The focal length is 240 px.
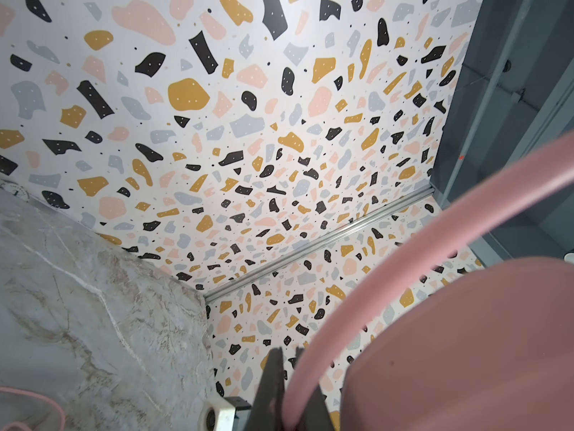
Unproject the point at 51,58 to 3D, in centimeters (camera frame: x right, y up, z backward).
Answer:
(-32.2, 20.1, -34.9)

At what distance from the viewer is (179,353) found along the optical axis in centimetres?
63.2

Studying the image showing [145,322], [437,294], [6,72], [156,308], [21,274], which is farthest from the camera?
[156,308]

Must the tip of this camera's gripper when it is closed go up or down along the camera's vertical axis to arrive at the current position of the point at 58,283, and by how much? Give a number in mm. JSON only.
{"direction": "down", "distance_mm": 55}

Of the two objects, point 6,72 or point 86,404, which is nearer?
point 6,72

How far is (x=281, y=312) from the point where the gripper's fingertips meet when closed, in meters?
0.81

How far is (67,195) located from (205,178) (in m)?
0.26

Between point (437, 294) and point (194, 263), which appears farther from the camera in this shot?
point (194, 263)

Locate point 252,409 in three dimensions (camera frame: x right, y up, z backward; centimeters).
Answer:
(-0.9, -5.0, -6.4)

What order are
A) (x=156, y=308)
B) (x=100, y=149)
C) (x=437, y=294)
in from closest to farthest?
(x=437, y=294)
(x=100, y=149)
(x=156, y=308)

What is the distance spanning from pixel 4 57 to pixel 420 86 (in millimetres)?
750

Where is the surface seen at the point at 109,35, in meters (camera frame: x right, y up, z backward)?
(-0.245, 0.232, -0.352)

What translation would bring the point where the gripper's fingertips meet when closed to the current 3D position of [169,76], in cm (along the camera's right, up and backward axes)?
(-19.2, 26.6, -31.8)

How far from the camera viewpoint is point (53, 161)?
43.8 centimetres

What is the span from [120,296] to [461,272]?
3.234ft

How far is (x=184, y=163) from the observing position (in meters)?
0.53

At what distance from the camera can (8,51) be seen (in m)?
0.33

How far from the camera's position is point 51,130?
0.41 metres

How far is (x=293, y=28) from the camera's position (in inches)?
16.54

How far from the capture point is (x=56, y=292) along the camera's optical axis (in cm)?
40.9

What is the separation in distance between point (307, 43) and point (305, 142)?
0.638 ft

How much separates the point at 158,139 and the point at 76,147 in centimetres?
13.1

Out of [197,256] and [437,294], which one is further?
[197,256]

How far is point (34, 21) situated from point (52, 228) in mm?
305

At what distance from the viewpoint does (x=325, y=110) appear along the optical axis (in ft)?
1.82

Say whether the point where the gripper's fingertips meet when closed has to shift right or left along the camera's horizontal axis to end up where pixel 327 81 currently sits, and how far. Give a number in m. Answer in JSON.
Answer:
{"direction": "right", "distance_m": 0.082}

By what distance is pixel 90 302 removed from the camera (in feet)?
1.50
